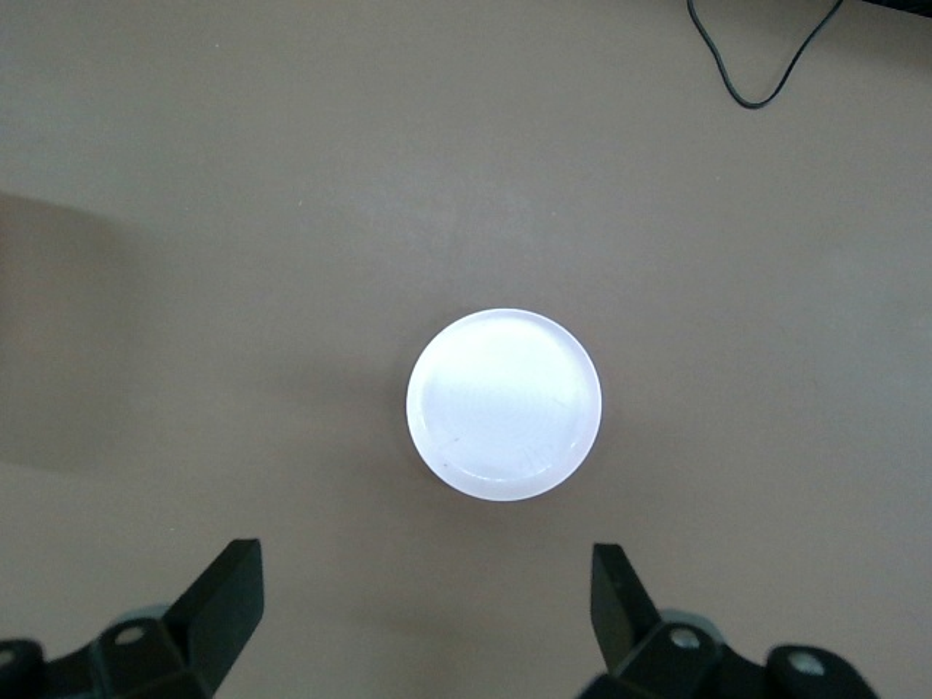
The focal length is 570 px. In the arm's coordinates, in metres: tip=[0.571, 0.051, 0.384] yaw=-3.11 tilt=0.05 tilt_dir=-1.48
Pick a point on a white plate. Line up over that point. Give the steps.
White plate: pixel (503, 389)
Spot straight below the gripper: (456, 386)
Offset right in the picture ≈ 0.046 m
Offset up in the picture ≈ -0.003 m
Picture right, in the arm's axes = (cos(yaw), sin(yaw)) = (cos(-3.11), sin(-3.11)) = (-1.000, -0.032)
Picture up, in the arm's axes = (-sin(yaw), cos(yaw)) = (0.032, -1.000)
Move = offset right × picture right + offset up × picture up = 0.046 × (-1.000, -0.032) + (-0.003) × (0.032, -1.000) = (-0.046, 0.002) m
Target = tip + move = (0.571, 0.051) + (-0.046, 0.002) = (0.525, 0.053) m
Length of the move = √((-0.046)² + 0.002²) = 0.046 m
Lined up before moving (within 0.02 m)? 0.046 ≥ 0.02, so no
